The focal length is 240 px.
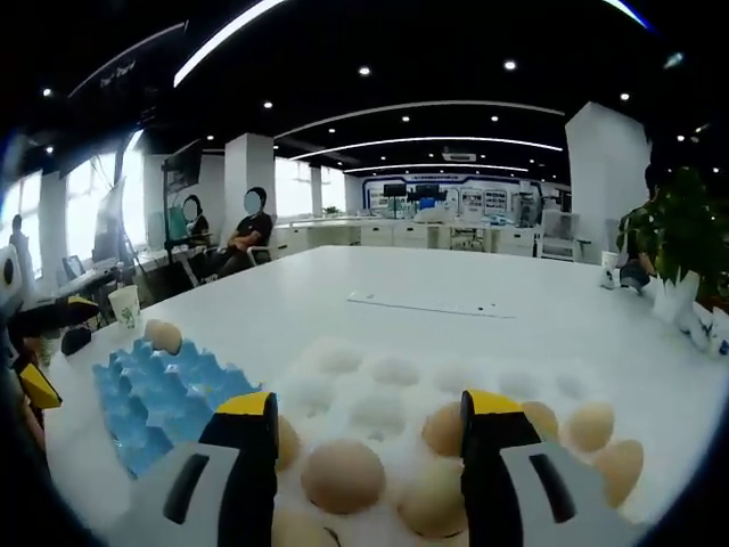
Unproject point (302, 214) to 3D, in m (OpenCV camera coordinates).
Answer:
(-1.860, -1.911, 6.403)

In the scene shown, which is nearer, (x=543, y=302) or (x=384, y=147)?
(x=543, y=302)

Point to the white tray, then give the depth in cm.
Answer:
(392, 382), 18.0 cm

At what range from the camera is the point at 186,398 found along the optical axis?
0.451 feet

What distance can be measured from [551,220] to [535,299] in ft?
8.776

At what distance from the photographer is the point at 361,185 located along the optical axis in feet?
22.278

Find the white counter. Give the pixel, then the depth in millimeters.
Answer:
(456, 285), 509 millimeters

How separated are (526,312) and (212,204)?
582.6 centimetres

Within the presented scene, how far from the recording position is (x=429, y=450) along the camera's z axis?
106 mm

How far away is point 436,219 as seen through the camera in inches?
110.28

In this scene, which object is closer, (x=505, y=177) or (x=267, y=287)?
(x=267, y=287)

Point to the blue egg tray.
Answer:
(160, 393)

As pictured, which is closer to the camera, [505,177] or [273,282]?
[273,282]

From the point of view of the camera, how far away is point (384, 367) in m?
0.200

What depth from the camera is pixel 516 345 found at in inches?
10.56

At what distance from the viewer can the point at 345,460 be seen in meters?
0.092

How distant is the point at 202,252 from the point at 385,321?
237.6 centimetres

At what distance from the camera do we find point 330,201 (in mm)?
6565

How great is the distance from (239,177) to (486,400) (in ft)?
16.035

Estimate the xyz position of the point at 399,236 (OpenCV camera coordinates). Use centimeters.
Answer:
(35.0, -53.4, 272.2)
